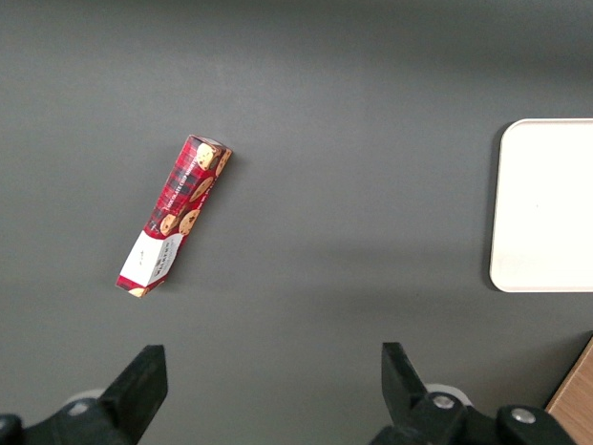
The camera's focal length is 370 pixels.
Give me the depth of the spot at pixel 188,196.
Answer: 46.5 centimeters
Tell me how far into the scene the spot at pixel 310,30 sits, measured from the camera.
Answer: 49.9 centimeters
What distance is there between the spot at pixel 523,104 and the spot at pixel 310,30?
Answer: 31.8 centimeters
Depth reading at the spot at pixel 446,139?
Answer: 52.8 centimeters
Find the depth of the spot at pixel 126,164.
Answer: 52.4 centimeters
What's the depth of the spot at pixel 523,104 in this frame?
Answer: 52.2 centimeters
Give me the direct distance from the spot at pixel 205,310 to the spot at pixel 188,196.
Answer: 19.7 centimeters
